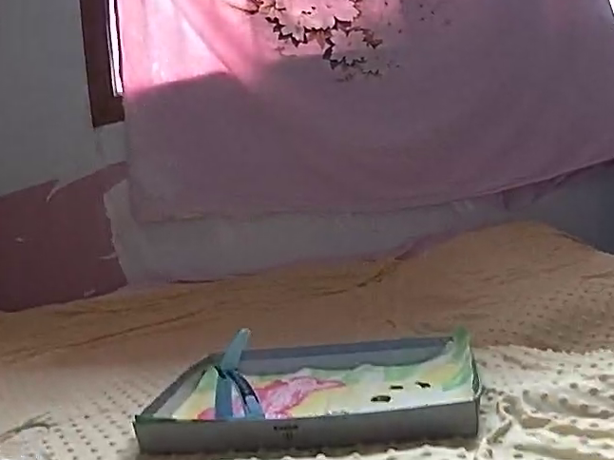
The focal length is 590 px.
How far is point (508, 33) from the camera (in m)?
1.257
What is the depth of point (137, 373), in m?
0.840
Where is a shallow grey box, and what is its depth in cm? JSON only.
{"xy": [309, 434], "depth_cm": 53.4}
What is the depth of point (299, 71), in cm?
139.6
